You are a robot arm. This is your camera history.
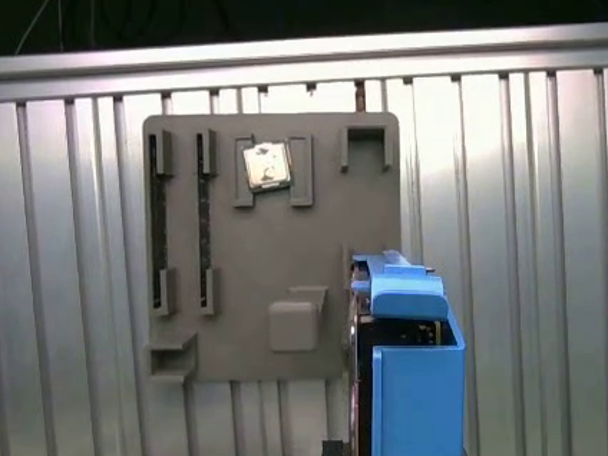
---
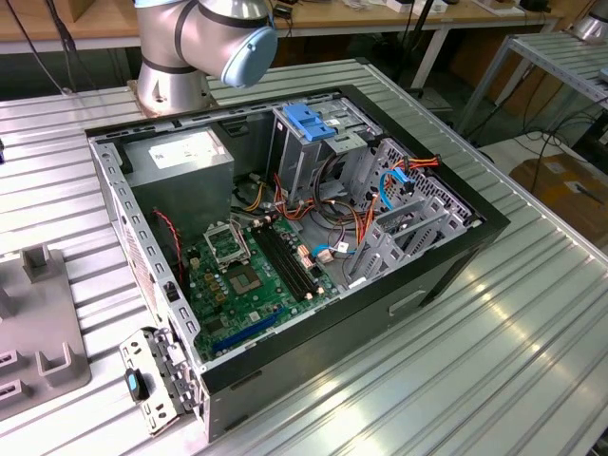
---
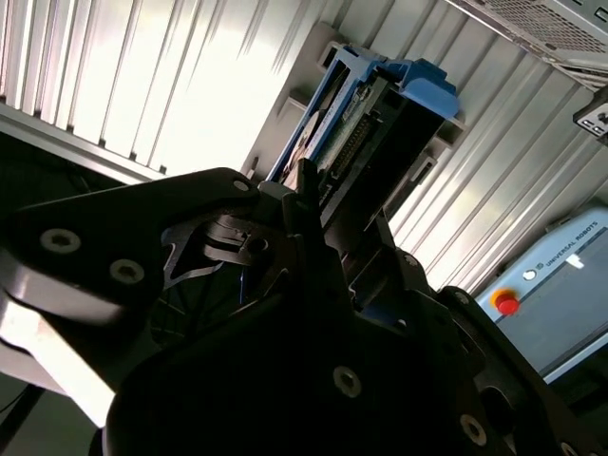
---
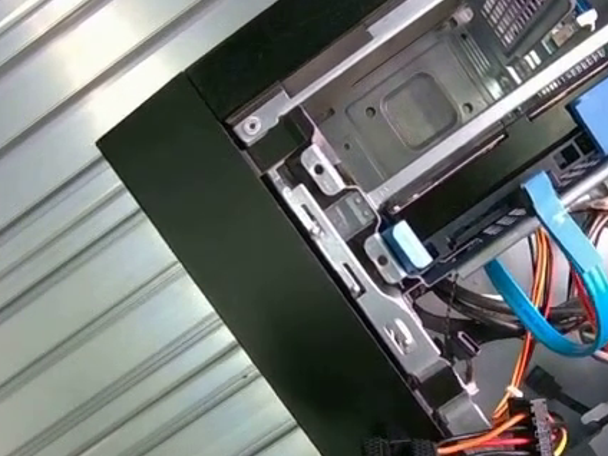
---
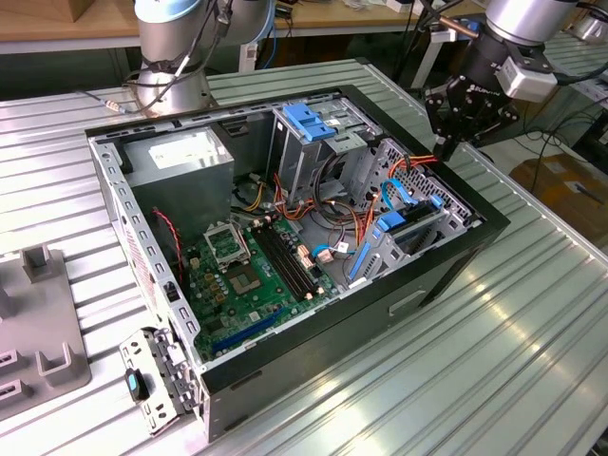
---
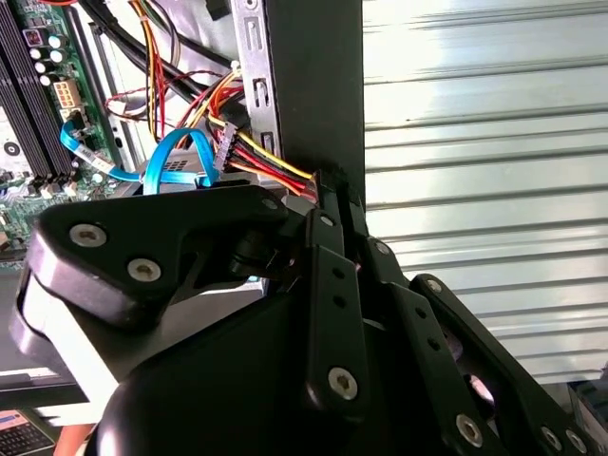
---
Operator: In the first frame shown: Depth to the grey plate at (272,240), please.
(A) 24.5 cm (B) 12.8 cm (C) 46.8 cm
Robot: (C)
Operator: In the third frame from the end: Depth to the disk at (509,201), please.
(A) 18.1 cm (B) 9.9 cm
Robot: (A)
